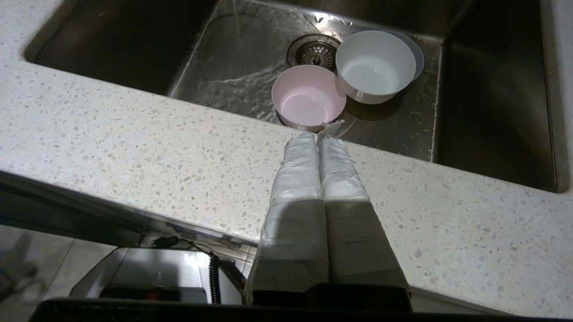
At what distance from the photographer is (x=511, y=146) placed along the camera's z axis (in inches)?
11.86

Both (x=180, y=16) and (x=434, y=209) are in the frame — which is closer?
(x=434, y=209)

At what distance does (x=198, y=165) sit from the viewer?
227 millimetres

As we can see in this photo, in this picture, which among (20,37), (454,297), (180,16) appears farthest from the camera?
(180,16)

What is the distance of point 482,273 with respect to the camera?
198 mm

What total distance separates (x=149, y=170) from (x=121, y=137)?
4.1 cm

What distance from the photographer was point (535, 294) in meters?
0.19

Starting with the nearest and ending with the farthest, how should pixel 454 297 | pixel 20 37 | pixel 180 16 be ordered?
pixel 454 297, pixel 20 37, pixel 180 16

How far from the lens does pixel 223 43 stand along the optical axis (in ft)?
1.78

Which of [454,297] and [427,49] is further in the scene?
[427,49]

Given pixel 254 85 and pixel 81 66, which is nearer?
pixel 81 66

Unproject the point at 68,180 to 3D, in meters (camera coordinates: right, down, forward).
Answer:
(-0.168, 0.014, 0.220)

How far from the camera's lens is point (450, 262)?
0.656ft

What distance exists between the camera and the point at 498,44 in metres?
0.37

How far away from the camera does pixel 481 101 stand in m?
0.38

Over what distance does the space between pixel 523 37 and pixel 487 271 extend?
28.6 cm

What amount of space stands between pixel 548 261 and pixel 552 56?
21.2 cm

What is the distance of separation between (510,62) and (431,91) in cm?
16.4

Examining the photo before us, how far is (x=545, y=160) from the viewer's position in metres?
0.26

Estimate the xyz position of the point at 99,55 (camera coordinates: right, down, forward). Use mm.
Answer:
(-229, -130, 351)

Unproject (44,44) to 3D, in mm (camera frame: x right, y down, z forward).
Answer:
(-244, -119, 289)

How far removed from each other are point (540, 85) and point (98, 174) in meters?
0.41

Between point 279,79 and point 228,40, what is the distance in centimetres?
15.5
